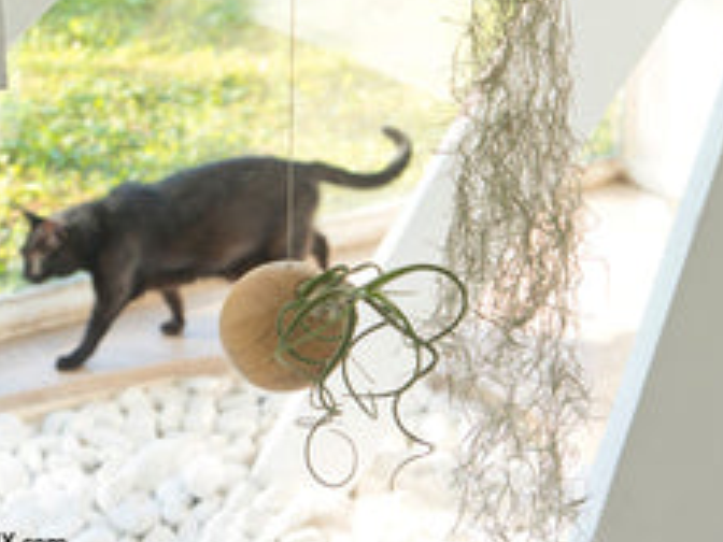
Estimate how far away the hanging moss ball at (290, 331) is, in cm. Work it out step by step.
Edges: (218, 326), (349, 326)
Physical span ≈ 12.8 cm
Apparent span = 349 - 218 = 131 px
Focal length ≈ 1660 px
Depth = focal length * physical span / apparent span = 1660 * 12.8 / 131 = 162.2 cm
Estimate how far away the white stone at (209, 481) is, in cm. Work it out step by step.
Edges: (182, 479), (228, 479)
Physical span ≈ 9.3 cm
Apparent span = 228 - 182 = 46 px
Depth = focal length * physical span / apparent span = 1660 * 9.3 / 46 = 335.6 cm
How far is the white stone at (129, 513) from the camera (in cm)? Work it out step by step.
Edges: (105, 514), (160, 514)
Physical span ≈ 10.5 cm
Apparent span = 160 - 105 = 55 px
Depth = focal length * physical span / apparent span = 1660 * 10.5 / 55 = 316.9 cm
